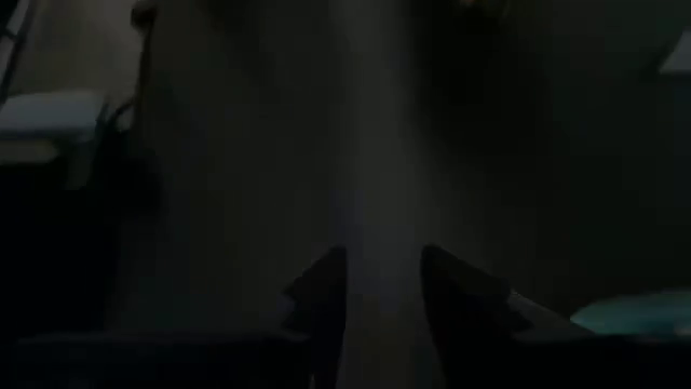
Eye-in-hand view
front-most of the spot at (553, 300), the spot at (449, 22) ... The spot at (553, 300)
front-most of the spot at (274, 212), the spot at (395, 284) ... The spot at (395, 284)
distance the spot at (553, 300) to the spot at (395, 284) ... 10.1 cm
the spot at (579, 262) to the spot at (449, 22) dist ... 22.5 cm
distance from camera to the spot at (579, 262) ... 22.6 cm
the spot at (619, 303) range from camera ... 20.7 cm
